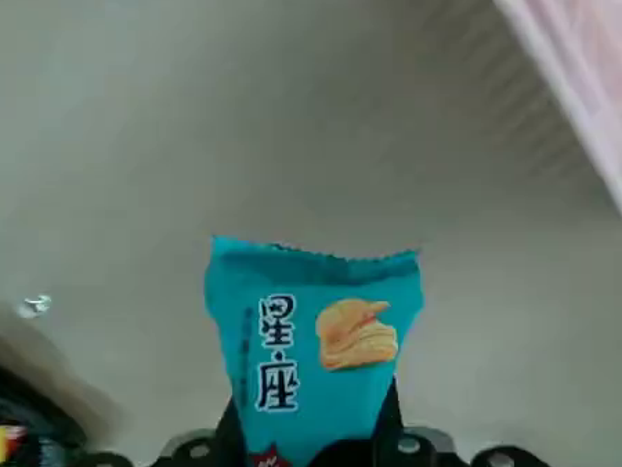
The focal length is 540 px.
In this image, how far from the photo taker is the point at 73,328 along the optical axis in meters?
0.66

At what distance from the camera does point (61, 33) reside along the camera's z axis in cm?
39.1

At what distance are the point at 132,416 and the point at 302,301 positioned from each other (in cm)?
75.1

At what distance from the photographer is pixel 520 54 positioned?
0.33 meters

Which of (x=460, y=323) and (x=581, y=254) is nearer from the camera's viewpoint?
(x=581, y=254)

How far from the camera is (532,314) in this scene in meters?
0.48

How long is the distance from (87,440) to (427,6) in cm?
84.9

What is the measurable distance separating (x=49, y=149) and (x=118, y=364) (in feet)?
1.08

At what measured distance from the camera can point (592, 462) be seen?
2.079 ft

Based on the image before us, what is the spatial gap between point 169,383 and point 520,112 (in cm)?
55.4

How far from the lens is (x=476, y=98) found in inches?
13.96

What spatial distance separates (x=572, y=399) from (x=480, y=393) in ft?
0.32

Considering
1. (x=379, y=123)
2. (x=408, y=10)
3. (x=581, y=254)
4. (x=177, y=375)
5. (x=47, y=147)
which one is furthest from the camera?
(x=177, y=375)

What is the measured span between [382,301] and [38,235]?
51.3 centimetres

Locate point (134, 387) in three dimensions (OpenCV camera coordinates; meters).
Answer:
(-0.232, 0.204, 0.737)

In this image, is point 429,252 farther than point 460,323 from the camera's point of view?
No

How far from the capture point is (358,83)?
36.6cm

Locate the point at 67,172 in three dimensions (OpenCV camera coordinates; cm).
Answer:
(-21.5, -5.5, 48.7)

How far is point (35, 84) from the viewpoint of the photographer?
0.43m

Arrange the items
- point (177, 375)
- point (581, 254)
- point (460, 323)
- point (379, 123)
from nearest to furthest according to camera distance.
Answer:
point (379, 123) < point (581, 254) < point (460, 323) < point (177, 375)

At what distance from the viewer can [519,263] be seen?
1.463 ft

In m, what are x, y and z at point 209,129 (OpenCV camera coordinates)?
(-0.078, -0.082, 0.421)

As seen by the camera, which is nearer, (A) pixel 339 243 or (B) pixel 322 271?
(B) pixel 322 271
